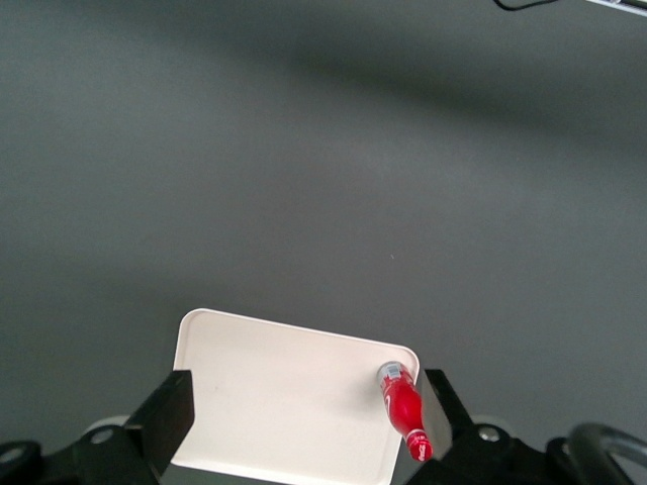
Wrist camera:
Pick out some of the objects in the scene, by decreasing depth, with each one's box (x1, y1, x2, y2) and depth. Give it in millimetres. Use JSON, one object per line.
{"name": "white rectangular tray", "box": [173, 309, 420, 485], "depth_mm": 625}
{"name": "red plastic bottle", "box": [378, 362, 433, 462], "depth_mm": 506}

